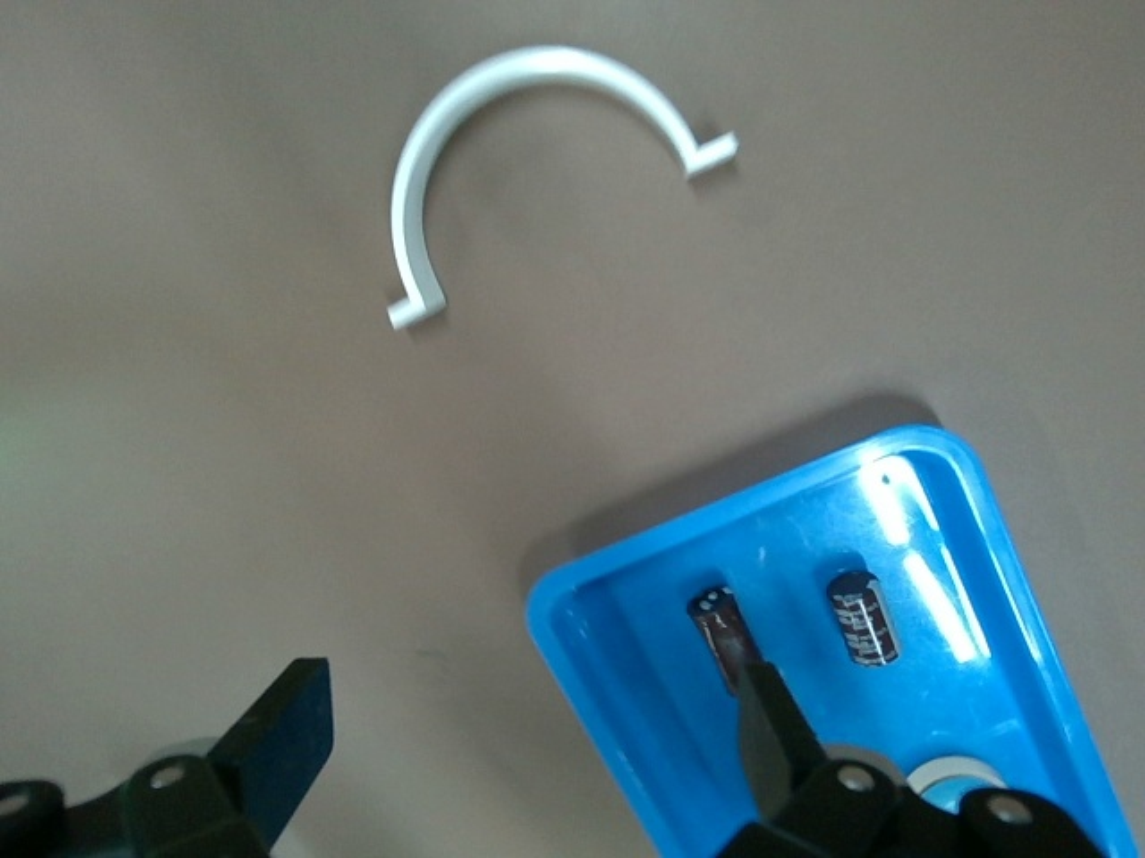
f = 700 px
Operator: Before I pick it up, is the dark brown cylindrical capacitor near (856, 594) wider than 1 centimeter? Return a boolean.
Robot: True
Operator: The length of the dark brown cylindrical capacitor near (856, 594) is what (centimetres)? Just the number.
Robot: 5.4
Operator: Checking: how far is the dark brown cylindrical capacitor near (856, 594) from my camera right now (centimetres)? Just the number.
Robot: 38.1
